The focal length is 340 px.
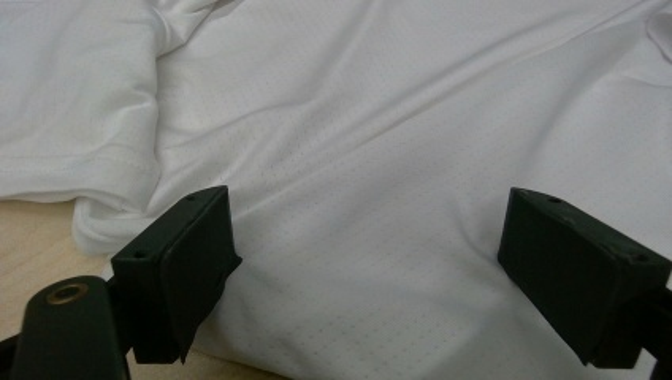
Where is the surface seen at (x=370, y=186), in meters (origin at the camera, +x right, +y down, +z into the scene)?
(0.012, -0.001, 0.114)

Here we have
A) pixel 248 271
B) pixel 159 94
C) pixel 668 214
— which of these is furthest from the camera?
pixel 159 94

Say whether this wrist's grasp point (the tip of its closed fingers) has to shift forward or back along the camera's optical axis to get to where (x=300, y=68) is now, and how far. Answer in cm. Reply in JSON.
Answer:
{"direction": "forward", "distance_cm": 2.9}

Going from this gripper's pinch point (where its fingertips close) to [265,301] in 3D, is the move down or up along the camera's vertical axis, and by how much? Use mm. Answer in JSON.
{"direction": "down", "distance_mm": 22}

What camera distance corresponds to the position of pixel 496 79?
0.138 meters

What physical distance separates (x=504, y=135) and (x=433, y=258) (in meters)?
0.056

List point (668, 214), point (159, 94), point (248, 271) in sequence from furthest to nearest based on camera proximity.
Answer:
1. point (159, 94)
2. point (668, 214)
3. point (248, 271)

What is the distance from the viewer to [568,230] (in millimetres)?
69

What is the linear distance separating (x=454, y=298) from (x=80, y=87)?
0.529ft

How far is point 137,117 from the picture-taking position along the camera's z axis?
13.0 cm

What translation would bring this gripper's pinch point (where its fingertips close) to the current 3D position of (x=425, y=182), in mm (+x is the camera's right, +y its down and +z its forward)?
(20, -9, 3)

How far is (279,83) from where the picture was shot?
0.138 m

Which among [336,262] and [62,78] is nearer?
[336,262]

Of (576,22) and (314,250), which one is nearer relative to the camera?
(314,250)

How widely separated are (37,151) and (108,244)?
0.184 ft

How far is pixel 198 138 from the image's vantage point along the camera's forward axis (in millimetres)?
124

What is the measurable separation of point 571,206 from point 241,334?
0.083 metres

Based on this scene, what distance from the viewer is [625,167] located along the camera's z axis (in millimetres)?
119

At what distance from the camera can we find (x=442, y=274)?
0.332 feet

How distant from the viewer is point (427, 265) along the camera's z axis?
10.3cm

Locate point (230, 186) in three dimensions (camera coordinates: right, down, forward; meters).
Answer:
(-0.034, -0.001, 0.112)

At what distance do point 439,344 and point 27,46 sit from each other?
8.00 inches

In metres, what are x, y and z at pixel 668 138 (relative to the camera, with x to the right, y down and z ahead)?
(0.122, -0.019, 0.124)

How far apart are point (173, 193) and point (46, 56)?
10.4cm

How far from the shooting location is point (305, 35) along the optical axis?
0.500ft

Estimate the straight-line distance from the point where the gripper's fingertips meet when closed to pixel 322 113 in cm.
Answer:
4.1
